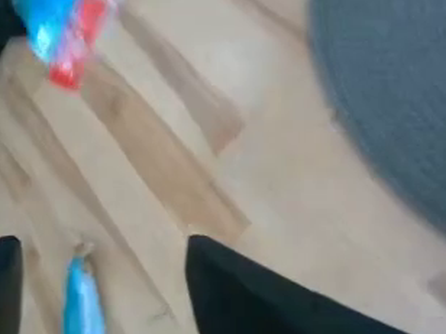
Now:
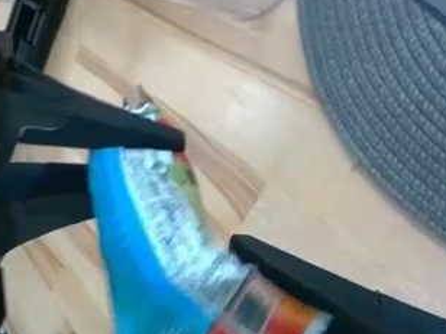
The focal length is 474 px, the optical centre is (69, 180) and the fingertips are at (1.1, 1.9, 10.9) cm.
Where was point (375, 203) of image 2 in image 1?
[344, 153]
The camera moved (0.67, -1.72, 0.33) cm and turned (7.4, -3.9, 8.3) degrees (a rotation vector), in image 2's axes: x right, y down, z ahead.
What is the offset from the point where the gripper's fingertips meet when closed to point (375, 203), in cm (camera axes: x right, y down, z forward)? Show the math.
Match in image 1: (344, 153)
Lens distortion: small
Corrected for the turn = (344, 153) rotated by (-7.4, 3.9, -8.3) degrees = (385, 171)
Shift in y = 171 - 203 = -32 px
Pixels from centre = 171 - 180 = -9 px
Depth = (focal length · move down - pixels from centre · move ahead) / shift = (474 · (-1.72) - (-9) · 0.33) / (-32) = (-815.28 - (-2.97)) / (-32) = -812.31 / (-32) = 25.4 cm
Right of the camera ≈ 16.6 cm
Down from the camera ≈ 1.2 cm
Offset = (right, down, depth) - fingertips = (16.6, 1.2, 25.4) - (1.1, 1.9, 10.9) = (15.5, -0.7, 14.5) cm
Between the fingers? no
